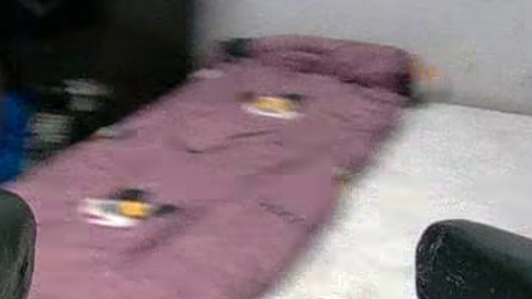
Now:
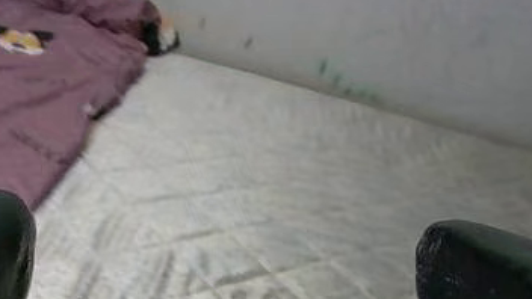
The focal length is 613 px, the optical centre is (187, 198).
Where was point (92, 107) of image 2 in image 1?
[342, 168]
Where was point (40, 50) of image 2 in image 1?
[292, 113]
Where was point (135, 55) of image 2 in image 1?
[389, 108]
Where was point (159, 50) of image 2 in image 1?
[417, 101]
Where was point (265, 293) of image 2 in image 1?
out of view
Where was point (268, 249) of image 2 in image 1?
out of view
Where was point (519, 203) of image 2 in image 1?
out of view
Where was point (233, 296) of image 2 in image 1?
out of view
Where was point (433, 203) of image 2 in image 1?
out of view
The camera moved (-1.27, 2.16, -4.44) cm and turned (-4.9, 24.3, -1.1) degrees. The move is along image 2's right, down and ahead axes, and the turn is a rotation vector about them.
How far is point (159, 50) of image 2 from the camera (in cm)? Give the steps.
Same point in image 1: (417, 101)
Lens distortion: small
Corrected for the turn = (417, 101) rotated by (4.9, -24.3, 1.1) degrees = (151, 55)
Shift in x = 151 - 159 = -8 px, too small to triangulate
Estimated depth: about 138.1 cm
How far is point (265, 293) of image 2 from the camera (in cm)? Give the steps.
Same point in image 1: out of view, so can't triangulate
Estimated depth: about 72.1 cm
